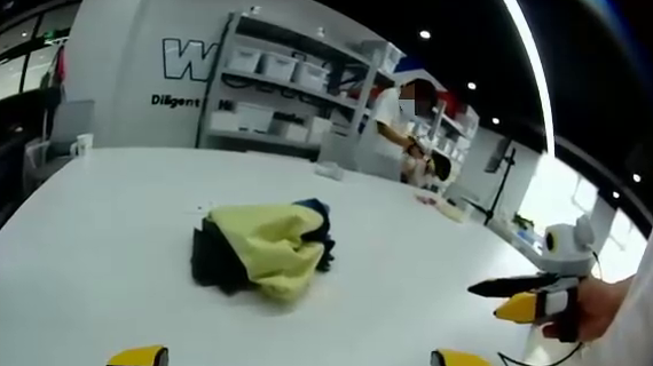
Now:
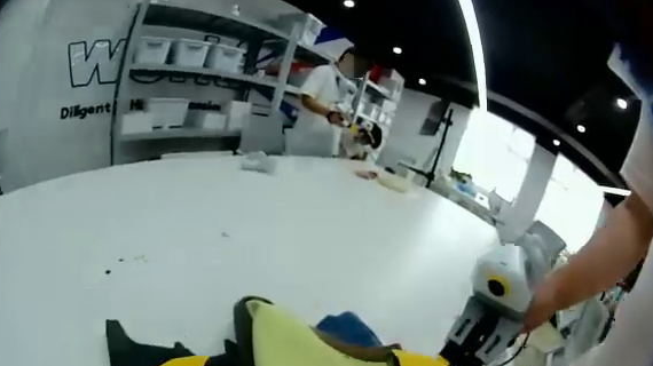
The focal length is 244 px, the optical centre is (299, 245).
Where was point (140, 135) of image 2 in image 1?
[226, 133]
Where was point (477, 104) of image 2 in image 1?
[545, 150]
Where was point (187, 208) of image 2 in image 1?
[265, 188]
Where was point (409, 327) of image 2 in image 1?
[419, 299]
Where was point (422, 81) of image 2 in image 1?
[495, 121]
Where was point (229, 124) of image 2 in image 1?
[310, 137]
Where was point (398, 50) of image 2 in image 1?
[472, 86]
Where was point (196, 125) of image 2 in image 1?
[279, 133]
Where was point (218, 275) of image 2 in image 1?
hidden
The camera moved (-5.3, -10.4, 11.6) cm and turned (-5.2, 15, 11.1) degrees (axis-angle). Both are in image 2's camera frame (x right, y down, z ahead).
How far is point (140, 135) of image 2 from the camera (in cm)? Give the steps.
Match in image 1: (226, 133)
Lens distortion: too large to triangulate
Depth by eye ~ 143.0 cm
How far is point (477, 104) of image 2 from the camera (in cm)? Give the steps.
Match in image 1: (545, 150)
Lens distortion: too large to triangulate
Depth by eye ~ 353.6 cm
